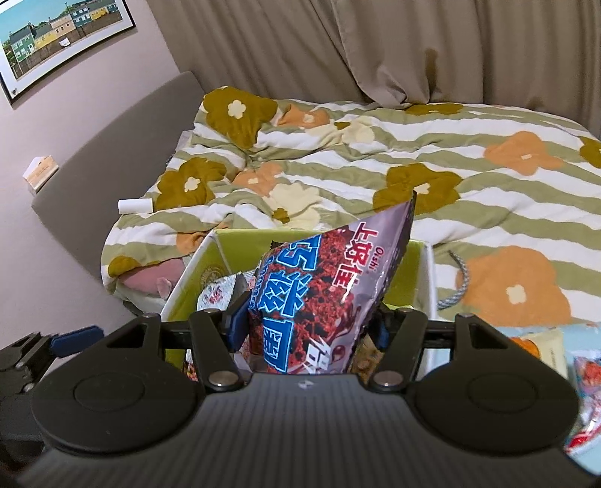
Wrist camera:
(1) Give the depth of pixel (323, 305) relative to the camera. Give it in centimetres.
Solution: About 10.3 cm.
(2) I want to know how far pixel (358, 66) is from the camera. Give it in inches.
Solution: I'd estimate 38.6 in.
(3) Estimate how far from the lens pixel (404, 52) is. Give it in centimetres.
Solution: I'd estimate 92.3 cm.
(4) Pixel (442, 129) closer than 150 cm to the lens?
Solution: yes
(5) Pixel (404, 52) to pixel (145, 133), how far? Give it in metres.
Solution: Looks like 1.176 m.
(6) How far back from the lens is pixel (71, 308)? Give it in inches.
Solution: Somewhere near 33.7 in.
